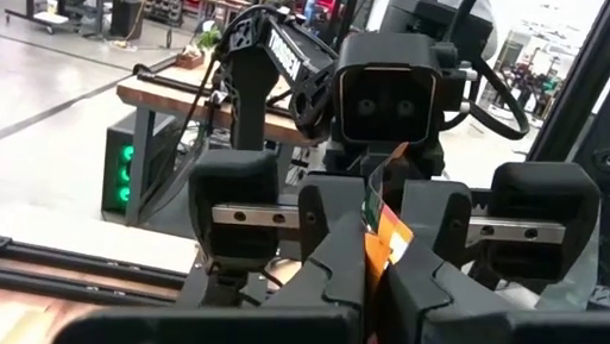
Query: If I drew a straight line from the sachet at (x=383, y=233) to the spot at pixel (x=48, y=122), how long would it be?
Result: Estimated: 343.2 centimetres.
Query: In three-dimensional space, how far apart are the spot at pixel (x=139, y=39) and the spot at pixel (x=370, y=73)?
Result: About 611.4 centimetres.
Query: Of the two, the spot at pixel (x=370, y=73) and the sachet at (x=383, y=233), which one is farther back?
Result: I'd go with the spot at pixel (x=370, y=73).
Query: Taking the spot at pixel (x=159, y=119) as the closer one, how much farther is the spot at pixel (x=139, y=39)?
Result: My estimate is 377.6 centimetres.
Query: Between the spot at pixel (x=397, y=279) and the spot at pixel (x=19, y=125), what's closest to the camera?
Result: I'd say the spot at pixel (x=397, y=279).
